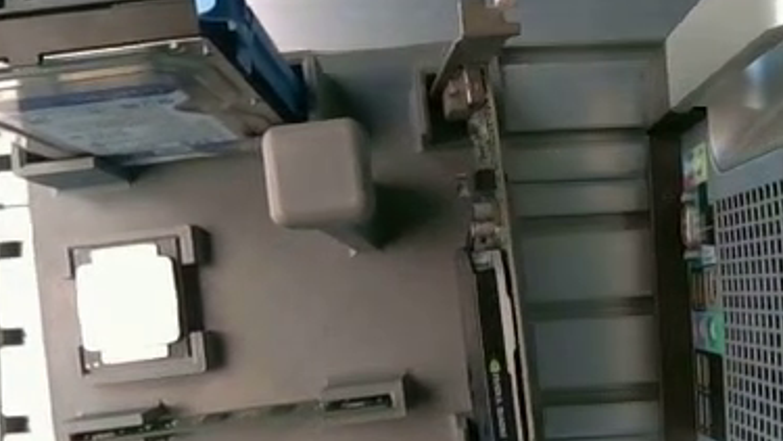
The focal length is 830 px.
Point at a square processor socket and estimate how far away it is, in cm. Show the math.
Position in the image: (136, 289)
Edge pixels: (132, 238), (146, 377)
Apparent size = √((146 − 132)² + (377 − 238)²) = 140 px
Actual size ≈ 6.1 cm
Distance = focal length × actual size / apparent size = 830 × 6.1 / 140 = 36.2 cm
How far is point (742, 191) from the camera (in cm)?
29.6
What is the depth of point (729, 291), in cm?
31.6
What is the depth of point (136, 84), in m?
0.252
